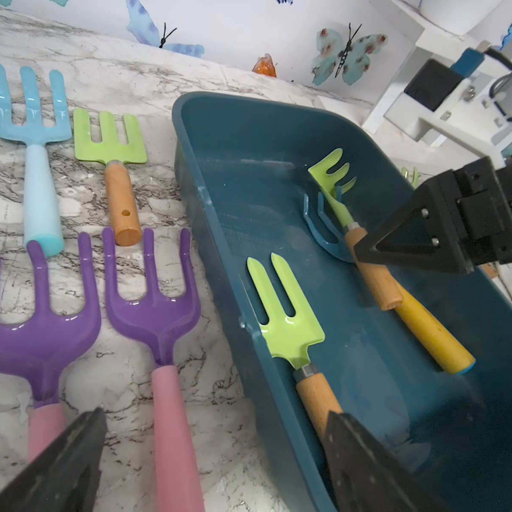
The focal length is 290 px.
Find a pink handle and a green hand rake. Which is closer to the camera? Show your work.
Pink handle: pixel (176, 443), depth: about 16.2 cm
Green hand rake: pixel (330, 170), depth: about 35.3 cm
Comparison: 16.2 < 35.3
Closer: pink handle
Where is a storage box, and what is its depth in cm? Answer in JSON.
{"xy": [243, 176], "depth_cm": 33.3}
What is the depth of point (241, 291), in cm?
16.3
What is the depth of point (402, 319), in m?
0.277
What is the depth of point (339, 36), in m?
0.547
